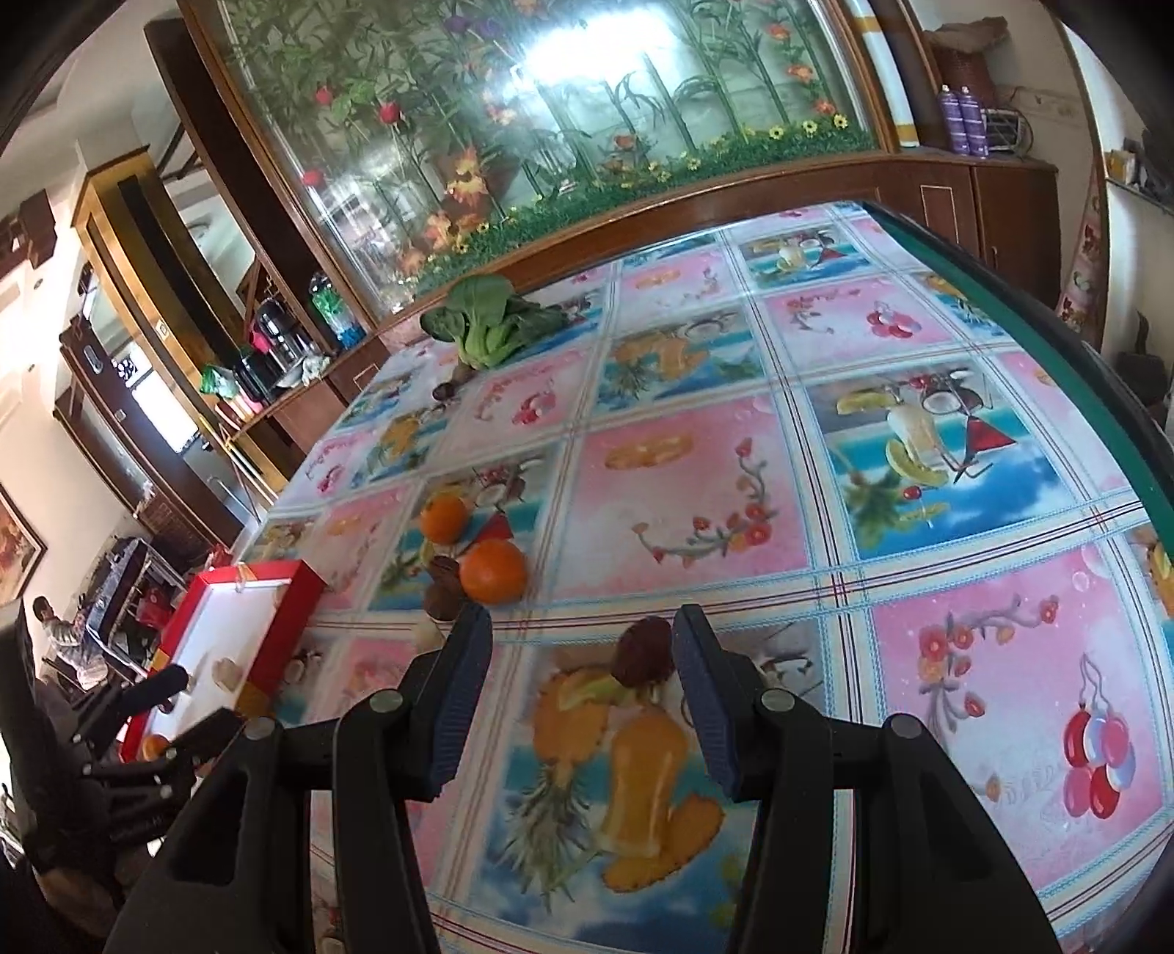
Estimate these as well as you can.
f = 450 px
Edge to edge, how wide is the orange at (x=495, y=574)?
roughly 33 millimetres
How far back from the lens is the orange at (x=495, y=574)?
roughly 208 millimetres
